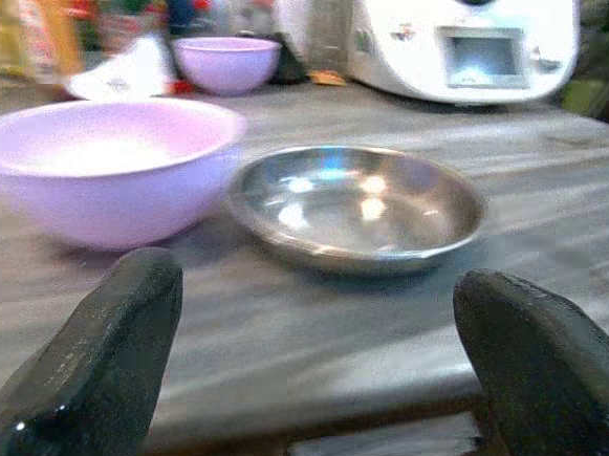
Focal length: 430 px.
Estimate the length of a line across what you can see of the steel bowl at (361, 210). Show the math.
Actual size ≈ 15.1 cm
Endpoints: (226, 200), (481, 219)
Size in the image = sqrt((481 - 226)^2 + (219 - 200)^2) = 256 px
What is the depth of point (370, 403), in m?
0.189
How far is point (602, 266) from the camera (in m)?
0.269
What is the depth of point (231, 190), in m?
0.265
